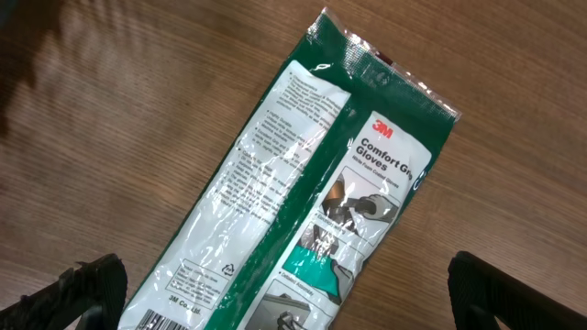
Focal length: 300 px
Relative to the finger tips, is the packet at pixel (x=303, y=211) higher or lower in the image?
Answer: higher
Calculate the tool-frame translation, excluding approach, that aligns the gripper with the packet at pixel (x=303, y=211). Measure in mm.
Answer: right 7 mm, down 52 mm
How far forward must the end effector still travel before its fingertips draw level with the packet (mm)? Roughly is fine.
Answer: 107 mm
